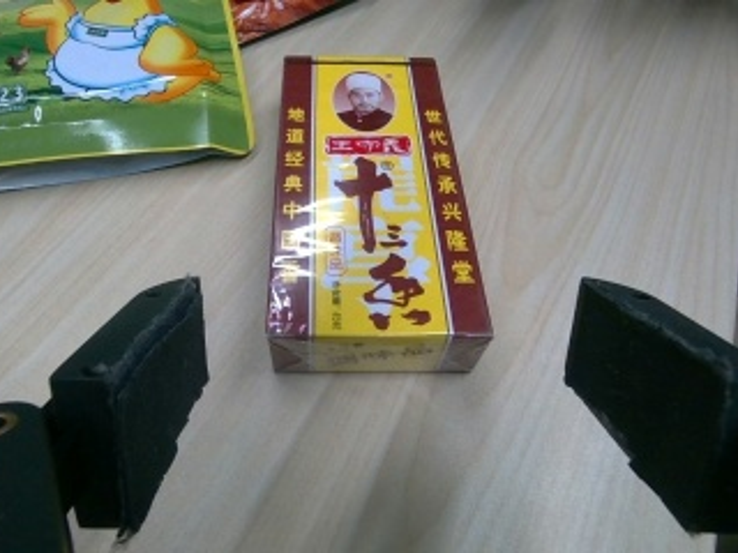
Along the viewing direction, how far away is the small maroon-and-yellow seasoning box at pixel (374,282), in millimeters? 135 mm.
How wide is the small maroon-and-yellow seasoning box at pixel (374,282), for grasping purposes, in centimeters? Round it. 6 cm.
